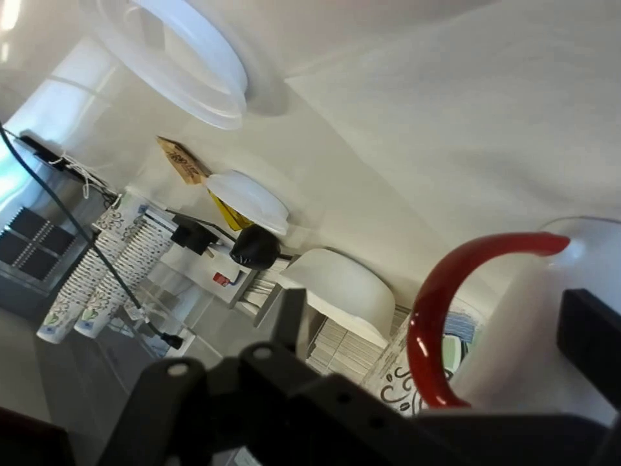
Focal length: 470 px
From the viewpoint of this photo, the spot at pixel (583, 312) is 0.139 metres away.
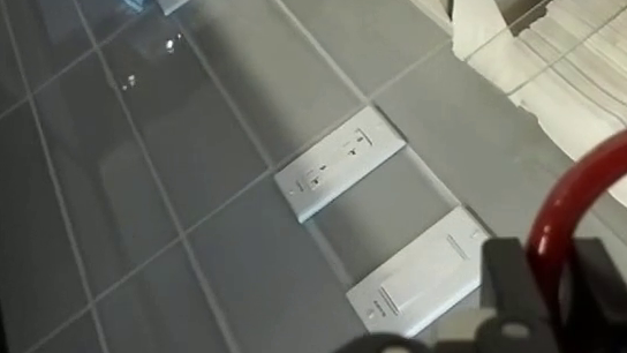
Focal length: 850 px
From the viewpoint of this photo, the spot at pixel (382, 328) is 0.603 metres away.
